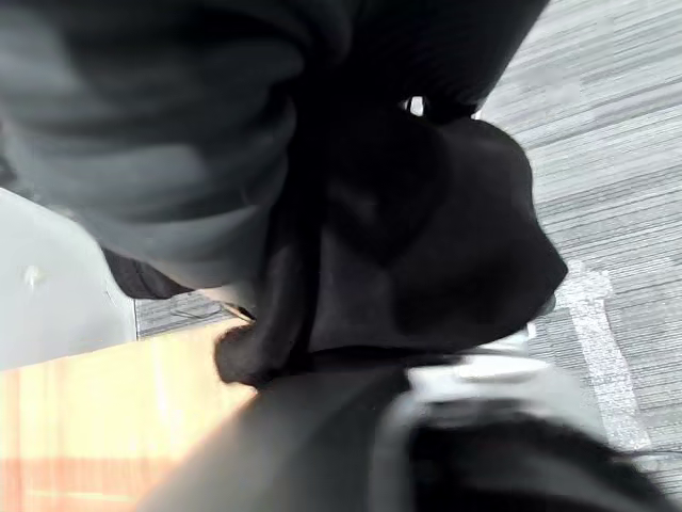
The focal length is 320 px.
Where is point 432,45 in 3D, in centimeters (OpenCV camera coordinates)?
(2.0, -4.6, 6.6)

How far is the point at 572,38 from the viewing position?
0.631 m

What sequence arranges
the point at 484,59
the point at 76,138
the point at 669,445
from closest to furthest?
the point at 76,138 < the point at 484,59 < the point at 669,445

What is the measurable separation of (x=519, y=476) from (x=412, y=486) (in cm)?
2.1

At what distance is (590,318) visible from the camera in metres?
0.585

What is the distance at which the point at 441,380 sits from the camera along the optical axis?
3.10 inches

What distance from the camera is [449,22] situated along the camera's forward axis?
0.063 metres

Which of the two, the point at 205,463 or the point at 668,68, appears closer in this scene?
the point at 205,463

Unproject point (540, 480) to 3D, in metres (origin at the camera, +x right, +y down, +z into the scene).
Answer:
(0.039, 0.040, 0.060)

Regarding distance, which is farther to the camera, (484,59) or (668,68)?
(668,68)

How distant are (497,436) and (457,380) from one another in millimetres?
15

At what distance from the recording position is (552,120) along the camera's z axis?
0.630 meters

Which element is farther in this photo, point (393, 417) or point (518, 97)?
point (518, 97)

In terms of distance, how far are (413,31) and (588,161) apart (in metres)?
0.734

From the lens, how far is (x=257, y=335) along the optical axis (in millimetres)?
80

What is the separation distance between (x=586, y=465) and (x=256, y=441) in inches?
2.58

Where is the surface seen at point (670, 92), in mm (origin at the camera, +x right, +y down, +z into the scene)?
(624, -325, 572)

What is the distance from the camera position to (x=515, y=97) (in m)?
0.655

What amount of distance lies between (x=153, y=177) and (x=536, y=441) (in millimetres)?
91

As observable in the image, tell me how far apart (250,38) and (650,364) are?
77.6 centimetres

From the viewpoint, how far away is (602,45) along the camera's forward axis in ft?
2.013

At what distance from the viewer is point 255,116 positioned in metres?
0.054

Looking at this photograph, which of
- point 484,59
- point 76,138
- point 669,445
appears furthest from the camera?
point 669,445
